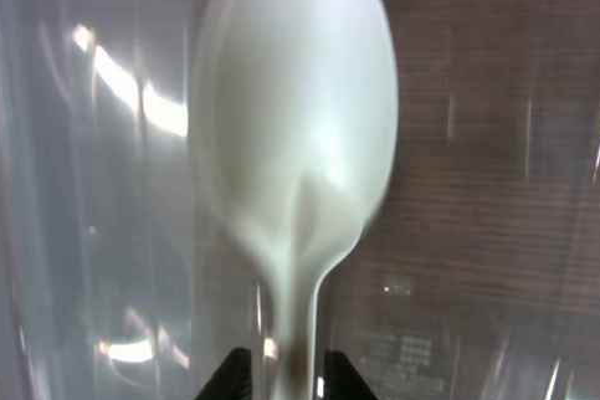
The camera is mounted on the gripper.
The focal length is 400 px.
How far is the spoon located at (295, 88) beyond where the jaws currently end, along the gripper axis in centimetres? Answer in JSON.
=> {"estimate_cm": 8.1}
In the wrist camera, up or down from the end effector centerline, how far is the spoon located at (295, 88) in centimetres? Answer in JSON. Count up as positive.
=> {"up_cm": 5.4}
